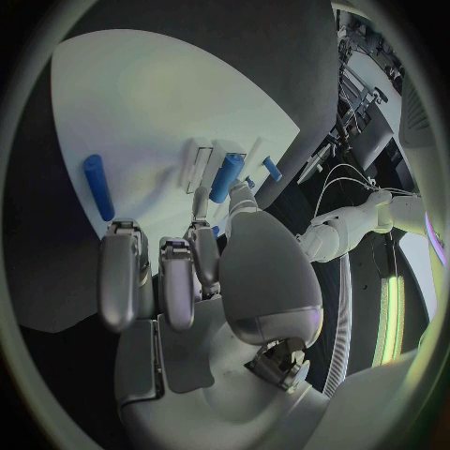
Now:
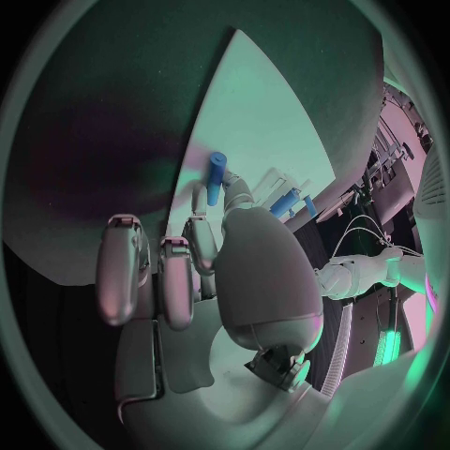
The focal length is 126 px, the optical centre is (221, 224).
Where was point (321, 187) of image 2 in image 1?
[284, 144]
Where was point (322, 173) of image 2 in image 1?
[279, 127]
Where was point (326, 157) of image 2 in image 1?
[275, 103]
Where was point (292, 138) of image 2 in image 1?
[198, 90]
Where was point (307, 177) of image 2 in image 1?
[256, 136]
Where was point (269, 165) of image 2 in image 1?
[182, 138]
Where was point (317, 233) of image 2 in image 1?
[301, 194]
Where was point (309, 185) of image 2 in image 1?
[262, 143]
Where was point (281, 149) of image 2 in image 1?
[188, 111]
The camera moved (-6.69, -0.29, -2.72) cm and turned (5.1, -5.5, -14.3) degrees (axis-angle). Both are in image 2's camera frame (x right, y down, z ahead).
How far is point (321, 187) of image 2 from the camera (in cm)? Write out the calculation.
Same point in image 1: (284, 144)
Lens distortion: too large to triangulate
Depth by eye: about 25.9 cm
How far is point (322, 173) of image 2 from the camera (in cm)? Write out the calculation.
Same point in image 1: (279, 127)
Lens distortion: too large to triangulate
Depth by eye: about 20.4 cm
